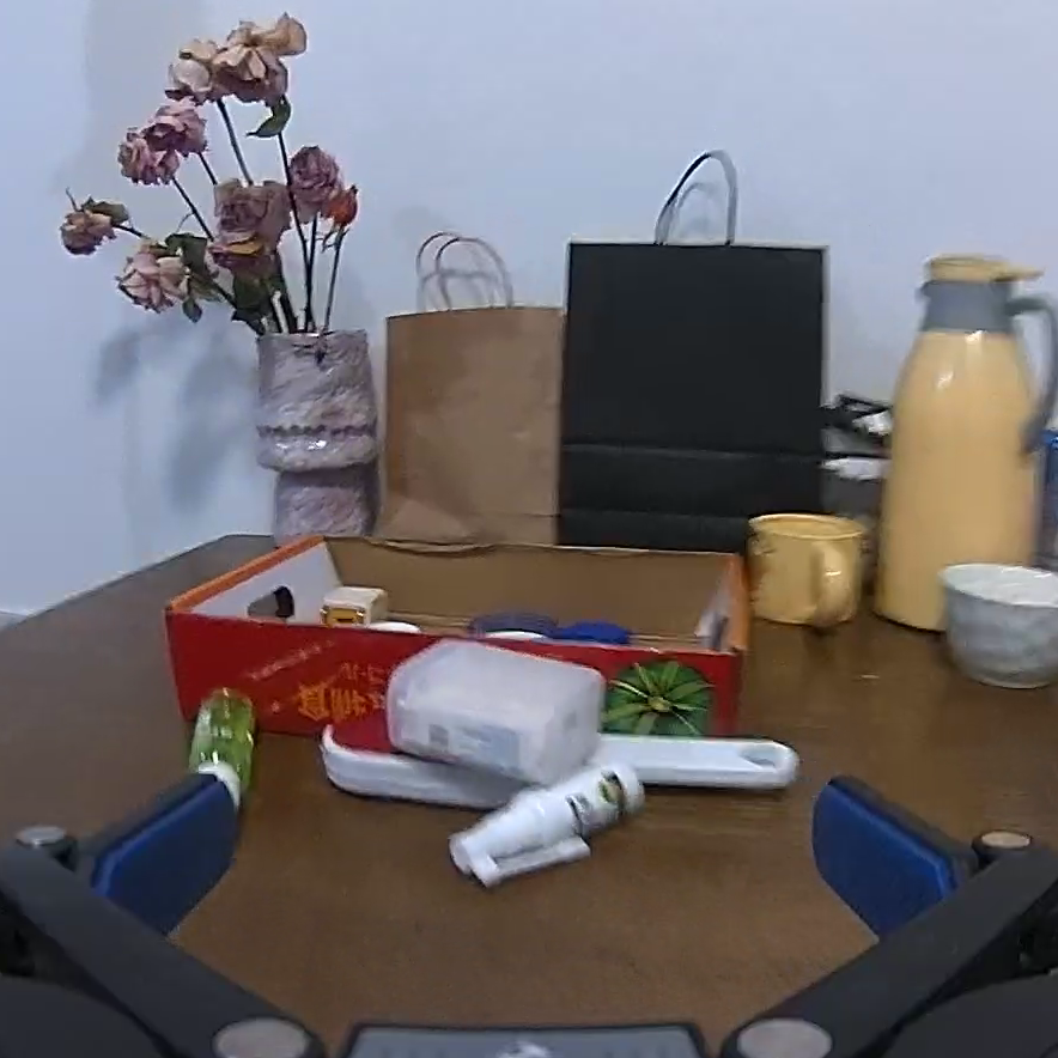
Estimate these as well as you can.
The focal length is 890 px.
The width of the small white bottle @ (549, 816) is 4 centimeters.
As for the red cardboard box and the cream thermos, the farther away is the cream thermos.
The nearer to the camera, of the yellow mug and the brown table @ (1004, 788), is the brown table.
Comparing the green bottle @ (220, 728) with the small white bottle @ (549, 816), the object at greater depth is the green bottle.
The red cardboard box @ (285, 660) and the green bottle @ (220, 728) are 6 centimeters apart.
Between the brown table and the yellow mug @ (807, 566), the distance is 30 centimeters.
The bowl appears at a camera distance of 54 centimeters.
